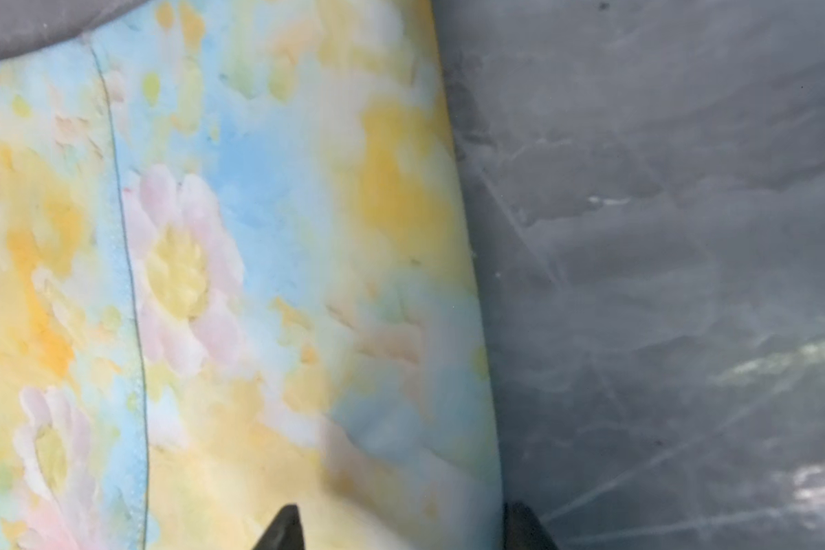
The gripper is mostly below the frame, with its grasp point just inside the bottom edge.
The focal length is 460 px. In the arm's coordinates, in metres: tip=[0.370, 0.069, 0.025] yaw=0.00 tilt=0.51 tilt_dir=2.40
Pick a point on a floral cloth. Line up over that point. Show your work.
Floral cloth: at (119, 306)
Going straight down, the gripper lands at: (407, 531)
Offset right in the image ≈ -0.084 m
Offset up in the image ≈ 0.037 m
Image right, in the arm's axes = (cos(yaw), sin(yaw)) = (cos(0.00), sin(0.00)) = (1.000, 0.000)
Image up, in the arm's axes = (-sin(yaw), cos(yaw)) = (0.000, 1.000)
Move = offset right × image right + offset up × image up = -0.084 × (1.000, 0.000) + 0.037 × (0.000, 1.000) = (-0.084, 0.037) m
Goal = tip + move = (0.370, 0.069) + (-0.084, 0.037) = (0.286, 0.106) m
Length of the move = √((-0.084)² + 0.037²) = 0.092 m
Lined up to begin with (within 0.02 m)? 0.092 ≥ 0.02, so no
